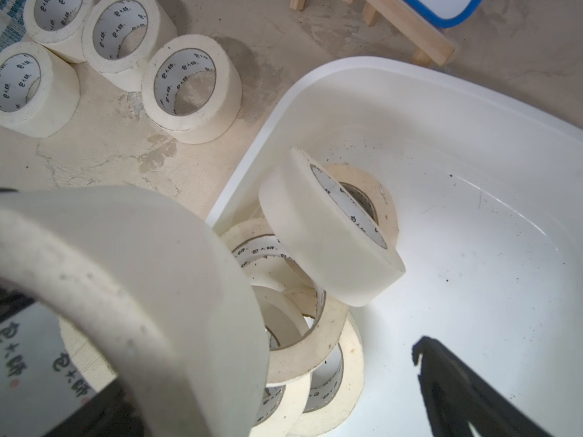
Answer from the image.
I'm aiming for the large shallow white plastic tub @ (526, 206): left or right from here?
Right.
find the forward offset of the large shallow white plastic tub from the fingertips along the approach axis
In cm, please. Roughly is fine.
15 centimeters.
